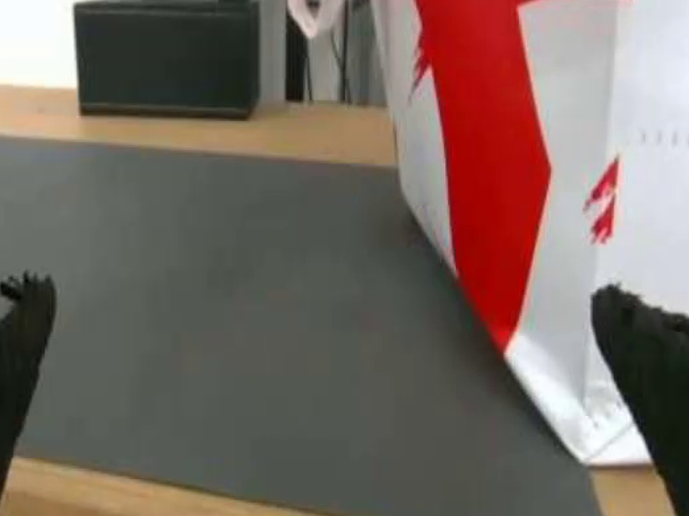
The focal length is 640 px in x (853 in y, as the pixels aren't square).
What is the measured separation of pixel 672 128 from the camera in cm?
22.9

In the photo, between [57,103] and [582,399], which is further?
[57,103]

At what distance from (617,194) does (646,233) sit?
0.048 feet

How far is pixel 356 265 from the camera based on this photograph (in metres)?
0.416

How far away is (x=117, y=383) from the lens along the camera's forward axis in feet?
0.951

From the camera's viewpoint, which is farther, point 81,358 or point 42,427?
point 81,358

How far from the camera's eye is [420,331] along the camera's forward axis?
34.9 centimetres

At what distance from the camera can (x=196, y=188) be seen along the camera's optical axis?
20.65 inches

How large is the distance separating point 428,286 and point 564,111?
167 mm

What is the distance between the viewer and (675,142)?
0.230 m

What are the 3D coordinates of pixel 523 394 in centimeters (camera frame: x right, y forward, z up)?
(8.1, 30.4, -4.7)

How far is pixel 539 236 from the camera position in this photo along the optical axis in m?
0.255

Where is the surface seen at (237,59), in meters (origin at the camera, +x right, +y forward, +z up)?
(-0.119, 0.721, 0.164)

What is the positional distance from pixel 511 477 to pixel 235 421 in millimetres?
112

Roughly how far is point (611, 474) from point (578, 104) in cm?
10.8

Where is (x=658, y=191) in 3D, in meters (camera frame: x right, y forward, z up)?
(0.105, 0.233, 0.016)

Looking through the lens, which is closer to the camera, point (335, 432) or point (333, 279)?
point (335, 432)

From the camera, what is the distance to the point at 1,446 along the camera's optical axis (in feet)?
0.315

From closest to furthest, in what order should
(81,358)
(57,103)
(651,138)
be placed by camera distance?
(651,138)
(81,358)
(57,103)

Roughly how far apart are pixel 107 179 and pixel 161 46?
22.1cm

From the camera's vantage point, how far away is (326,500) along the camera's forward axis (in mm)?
236

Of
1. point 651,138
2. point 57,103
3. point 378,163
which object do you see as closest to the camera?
point 651,138

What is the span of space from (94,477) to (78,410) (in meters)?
0.041
